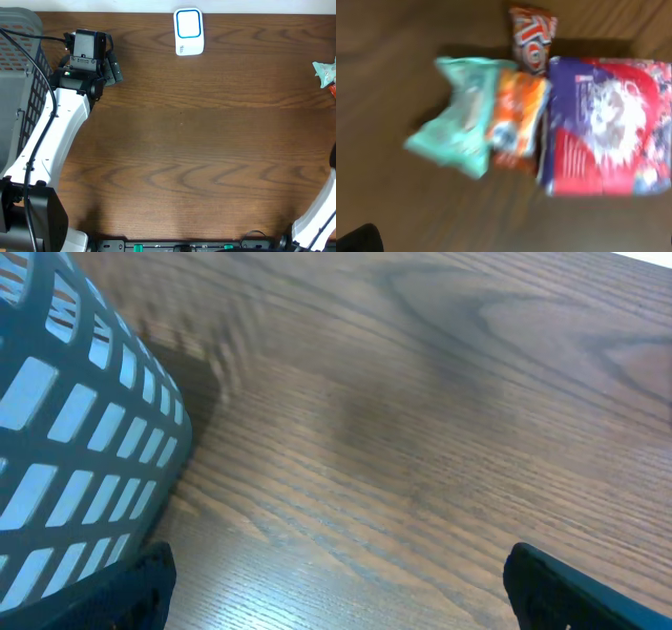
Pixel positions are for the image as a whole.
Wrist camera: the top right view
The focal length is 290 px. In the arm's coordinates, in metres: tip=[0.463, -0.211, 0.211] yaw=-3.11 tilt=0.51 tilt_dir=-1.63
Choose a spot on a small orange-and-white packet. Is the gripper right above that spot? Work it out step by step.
Small orange-and-white packet: pixel (518, 103)
Spot straight below the gripper: (511, 185)
Gap right in the picture ~ 0.004 m
Gap up in the picture ~ 0.079 m
Picture right, in the arm's axes = (cos(yaw), sin(yaw)) = (cos(-3.11), sin(-3.11)) = (-1.000, -0.032)
Picture up, in the arm's axes = (-sin(yaw), cos(yaw)) = (0.032, -1.000)
Move = gap right * picture right + gap up * picture up = 0.004 * (-1.000, -0.032) + 0.079 * (0.032, -1.000) = (-0.001, -0.079) m
Target = tip + move = (0.463, -0.211) + (-0.001, -0.079) = (0.462, -0.290) m
Distance to move = sqrt((-0.001)**2 + (-0.079)**2) = 0.079 m
Lined up (within 0.02 m)? 0.079 >= 0.02, so no
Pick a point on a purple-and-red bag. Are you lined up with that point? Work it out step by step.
Purple-and-red bag: pixel (610, 125)
Spot straight below the gripper: (511, 185)
Gap right in the picture ~ 0.089 m
Gap up in the picture ~ 0.060 m
Picture right, in the arm's axes = (cos(yaw), sin(yaw)) = (cos(-3.11), sin(-3.11)) = (-1.000, -0.032)
Picture up, in the arm's axes = (-sin(yaw), cos(yaw)) = (0.032, -1.000)
Move = gap right * picture right + gap up * picture up = 0.089 * (-1.000, -0.032) + 0.060 * (0.032, -1.000) = (-0.087, -0.063) m
Target = tip + move = (0.463, -0.211) + (-0.087, -0.063) = (0.376, -0.274) m
Distance to move = sqrt((-0.087)**2 + (-0.063)**2) = 0.107 m
Lined up (within 0.02 m)? 0.107 >= 0.02, so no
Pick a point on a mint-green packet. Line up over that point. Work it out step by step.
Mint-green packet: pixel (464, 112)
Spot straight below the gripper: (511, 185)
Gap right in the picture ~ -0.048 m
Gap up in the picture ~ 0.075 m
Picture right, in the arm's axes = (cos(yaw), sin(yaw)) = (cos(-3.11), sin(-3.11)) = (-1.000, -0.032)
Picture up, in the arm's axes = (-sin(yaw), cos(yaw)) = (0.032, -1.000)
Move = gap right * picture right + gap up * picture up = -0.048 * (-1.000, -0.032) + 0.075 * (0.032, -1.000) = (0.050, -0.073) m
Target = tip + move = (0.463, -0.211) + (0.050, -0.073) = (0.513, -0.284) m
Distance to move = sqrt(0.050**2 + (-0.073)**2) = 0.088 m
Lined up before the move (within 0.02 m)? 0.088 >= 0.02, so no
